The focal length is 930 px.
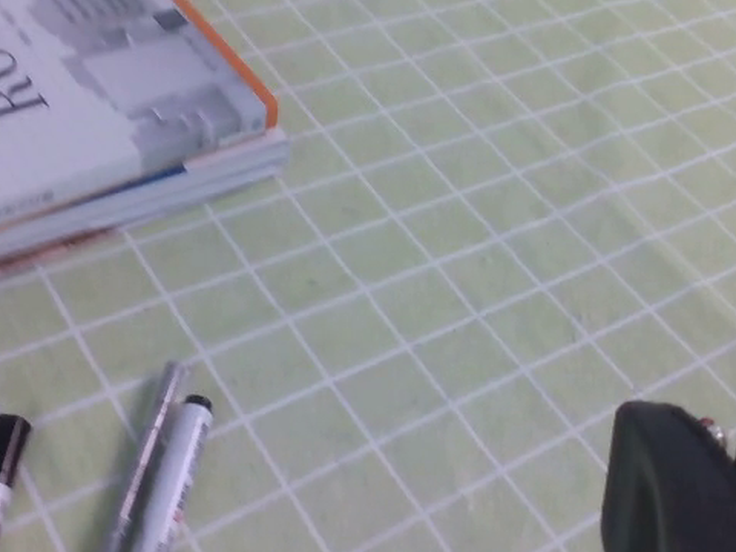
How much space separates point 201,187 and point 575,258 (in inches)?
8.50

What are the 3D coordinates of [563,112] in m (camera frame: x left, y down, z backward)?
(-0.131, -0.109, -0.626)

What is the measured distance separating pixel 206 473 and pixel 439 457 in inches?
4.26

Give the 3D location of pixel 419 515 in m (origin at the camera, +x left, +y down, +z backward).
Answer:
(-0.023, 0.107, -0.416)

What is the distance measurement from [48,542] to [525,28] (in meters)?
0.486

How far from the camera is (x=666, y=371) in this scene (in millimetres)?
495

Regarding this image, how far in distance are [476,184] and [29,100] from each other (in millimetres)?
257

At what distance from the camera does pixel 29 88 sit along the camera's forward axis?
0.457 meters

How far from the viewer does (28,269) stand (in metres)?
0.461

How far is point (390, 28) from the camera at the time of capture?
2.140ft

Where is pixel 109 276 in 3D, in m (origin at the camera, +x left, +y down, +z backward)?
(0.130, 0.000, -0.468)

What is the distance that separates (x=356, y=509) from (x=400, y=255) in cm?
15.6

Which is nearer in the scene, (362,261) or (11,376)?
(11,376)

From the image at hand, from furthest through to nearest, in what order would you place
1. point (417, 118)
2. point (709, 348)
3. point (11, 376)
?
point (417, 118)
point (709, 348)
point (11, 376)

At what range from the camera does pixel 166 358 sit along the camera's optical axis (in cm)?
44.4

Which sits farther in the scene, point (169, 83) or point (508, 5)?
point (508, 5)

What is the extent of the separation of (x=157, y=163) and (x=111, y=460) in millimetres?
147

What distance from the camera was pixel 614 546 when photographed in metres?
0.115

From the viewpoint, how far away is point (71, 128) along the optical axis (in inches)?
17.56

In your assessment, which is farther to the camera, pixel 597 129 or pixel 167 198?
pixel 597 129

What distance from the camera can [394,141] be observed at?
57.6 cm

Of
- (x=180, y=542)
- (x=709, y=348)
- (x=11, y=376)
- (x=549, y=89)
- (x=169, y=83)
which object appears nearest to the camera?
(x=180, y=542)

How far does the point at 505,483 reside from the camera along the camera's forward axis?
434mm
